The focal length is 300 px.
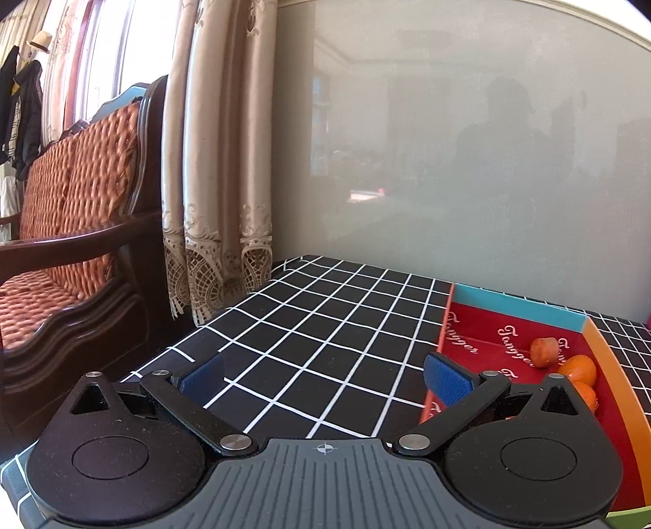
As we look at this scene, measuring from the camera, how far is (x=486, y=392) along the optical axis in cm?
7.9

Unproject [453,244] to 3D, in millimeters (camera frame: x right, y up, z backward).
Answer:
(213, 61, -474)

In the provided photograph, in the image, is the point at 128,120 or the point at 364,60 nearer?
the point at 364,60

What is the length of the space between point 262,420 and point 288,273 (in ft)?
0.887

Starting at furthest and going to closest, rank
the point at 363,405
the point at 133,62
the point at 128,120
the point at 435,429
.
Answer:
the point at 133,62 → the point at 128,120 → the point at 363,405 → the point at 435,429

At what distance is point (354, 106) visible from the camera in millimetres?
465

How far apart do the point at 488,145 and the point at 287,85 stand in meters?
0.384

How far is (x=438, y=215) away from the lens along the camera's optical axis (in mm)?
471

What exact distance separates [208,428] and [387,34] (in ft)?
1.915

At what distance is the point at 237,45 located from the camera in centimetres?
40.6

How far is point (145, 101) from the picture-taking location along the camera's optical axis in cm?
48.2

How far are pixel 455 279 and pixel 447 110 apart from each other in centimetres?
28.5

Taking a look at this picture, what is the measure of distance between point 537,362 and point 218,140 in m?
0.548

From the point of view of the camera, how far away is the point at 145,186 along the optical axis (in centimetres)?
53.3

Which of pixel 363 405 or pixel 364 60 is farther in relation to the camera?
pixel 364 60

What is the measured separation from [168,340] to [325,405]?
54.3 centimetres

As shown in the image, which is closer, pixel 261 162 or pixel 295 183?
pixel 261 162

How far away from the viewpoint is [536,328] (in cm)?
25.8

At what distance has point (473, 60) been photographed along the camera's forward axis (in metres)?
0.351

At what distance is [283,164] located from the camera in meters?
0.556

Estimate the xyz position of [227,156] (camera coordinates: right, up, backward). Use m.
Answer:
(-0.173, 0.221, -0.485)

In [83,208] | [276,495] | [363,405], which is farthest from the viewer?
[83,208]

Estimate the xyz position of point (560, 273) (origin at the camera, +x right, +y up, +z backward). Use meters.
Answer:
(0.397, 0.014, -0.400)
